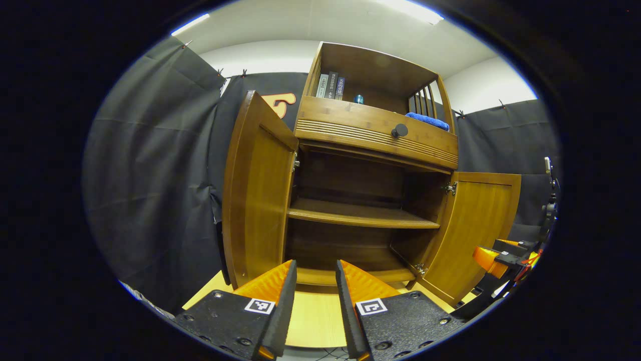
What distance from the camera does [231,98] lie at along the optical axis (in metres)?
0.68

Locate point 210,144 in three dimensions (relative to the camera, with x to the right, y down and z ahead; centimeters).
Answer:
(-59.5, -23.7, 70.5)

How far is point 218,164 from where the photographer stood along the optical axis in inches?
28.26

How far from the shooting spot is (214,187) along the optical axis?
28.63 inches

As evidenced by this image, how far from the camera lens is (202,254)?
65.0 centimetres

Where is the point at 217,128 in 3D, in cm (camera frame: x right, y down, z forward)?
(-55.6, -33.3, 69.9)

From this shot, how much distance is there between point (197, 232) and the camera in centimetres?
65.2

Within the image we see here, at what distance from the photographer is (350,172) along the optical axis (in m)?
0.51

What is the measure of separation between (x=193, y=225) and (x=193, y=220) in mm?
36

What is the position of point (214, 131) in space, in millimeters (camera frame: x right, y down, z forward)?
(-576, -319, 700)

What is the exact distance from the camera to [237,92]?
0.68 metres

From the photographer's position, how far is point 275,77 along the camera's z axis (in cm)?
64.0

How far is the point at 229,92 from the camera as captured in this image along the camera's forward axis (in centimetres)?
67.7
